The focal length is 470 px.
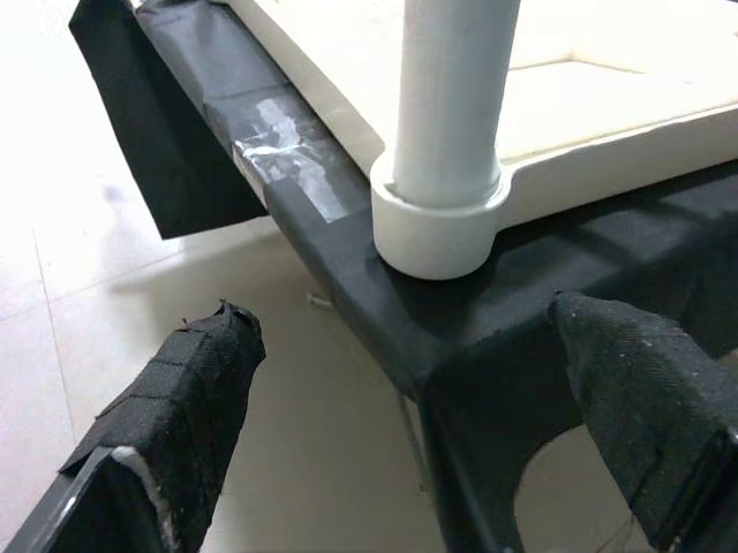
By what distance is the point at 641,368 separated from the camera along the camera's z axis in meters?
0.074

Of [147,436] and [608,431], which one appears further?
[608,431]

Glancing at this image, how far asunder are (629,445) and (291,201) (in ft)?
0.705

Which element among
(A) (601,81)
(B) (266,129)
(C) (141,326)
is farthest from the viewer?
(C) (141,326)

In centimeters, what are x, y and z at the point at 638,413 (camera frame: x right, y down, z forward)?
(4.3, 2.2, 7.4)

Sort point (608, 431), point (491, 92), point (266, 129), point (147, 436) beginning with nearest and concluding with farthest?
1. point (147, 436)
2. point (608, 431)
3. point (491, 92)
4. point (266, 129)

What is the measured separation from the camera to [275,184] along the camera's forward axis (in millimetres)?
271

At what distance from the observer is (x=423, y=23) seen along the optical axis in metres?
0.147

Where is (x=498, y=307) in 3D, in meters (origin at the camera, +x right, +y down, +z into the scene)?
(0.054, 0.013, 0.200)

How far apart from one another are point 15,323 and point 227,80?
2.982ft

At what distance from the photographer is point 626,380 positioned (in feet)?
0.253

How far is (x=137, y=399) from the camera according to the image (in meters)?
0.069

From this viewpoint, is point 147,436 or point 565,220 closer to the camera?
point 147,436

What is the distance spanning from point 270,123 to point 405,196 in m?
0.169

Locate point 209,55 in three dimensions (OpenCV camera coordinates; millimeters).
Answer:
(-147, -199, 417)

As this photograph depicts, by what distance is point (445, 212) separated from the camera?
0.187m

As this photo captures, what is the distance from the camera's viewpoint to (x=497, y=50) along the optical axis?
15.1 cm

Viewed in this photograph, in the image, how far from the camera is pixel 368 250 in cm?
23.0

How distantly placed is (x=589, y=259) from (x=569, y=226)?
0.025 metres

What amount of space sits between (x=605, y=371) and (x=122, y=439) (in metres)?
0.078

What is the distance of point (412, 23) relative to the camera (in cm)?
15.0

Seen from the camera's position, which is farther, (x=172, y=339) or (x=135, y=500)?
(x=172, y=339)

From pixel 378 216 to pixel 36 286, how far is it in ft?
3.668
